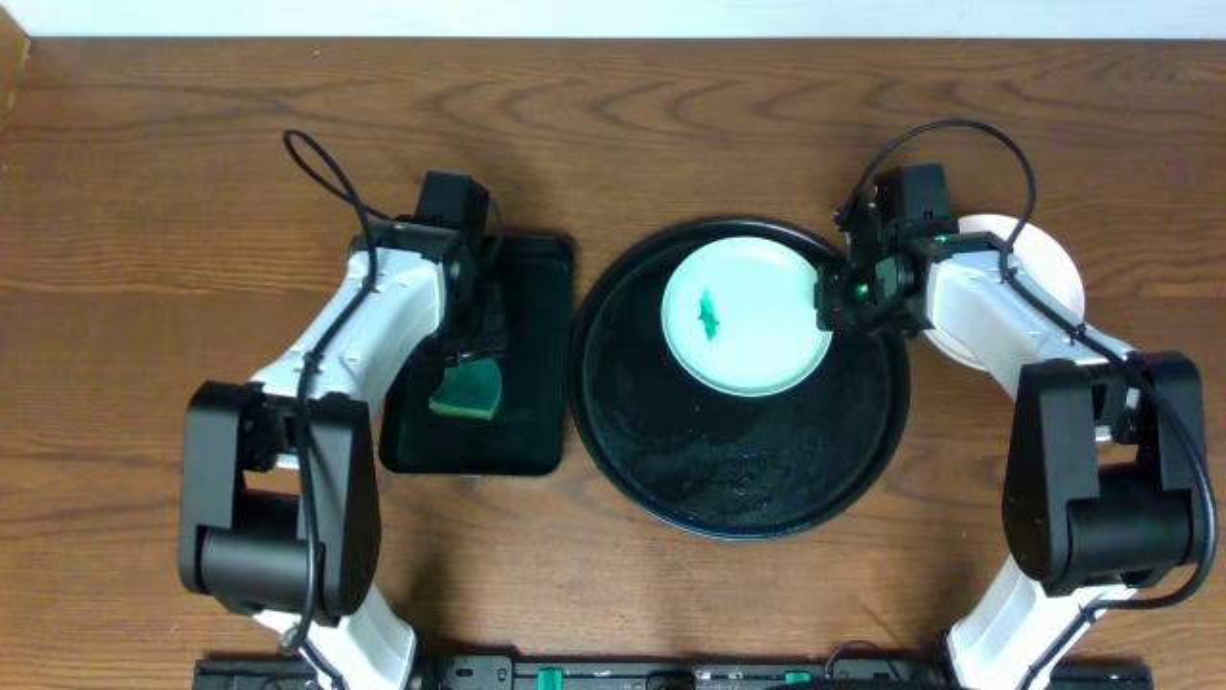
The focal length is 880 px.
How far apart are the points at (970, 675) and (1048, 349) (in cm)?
28.4
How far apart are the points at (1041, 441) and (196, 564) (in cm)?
46.5
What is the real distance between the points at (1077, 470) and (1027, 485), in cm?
3.2
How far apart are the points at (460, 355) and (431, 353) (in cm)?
2.6
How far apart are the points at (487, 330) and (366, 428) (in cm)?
35.0
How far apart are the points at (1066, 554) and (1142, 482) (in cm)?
6.3
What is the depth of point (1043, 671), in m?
0.632
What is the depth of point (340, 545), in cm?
46.0
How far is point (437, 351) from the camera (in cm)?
81.1
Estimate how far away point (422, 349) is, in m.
0.811
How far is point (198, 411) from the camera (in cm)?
45.9
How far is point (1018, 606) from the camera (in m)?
0.578
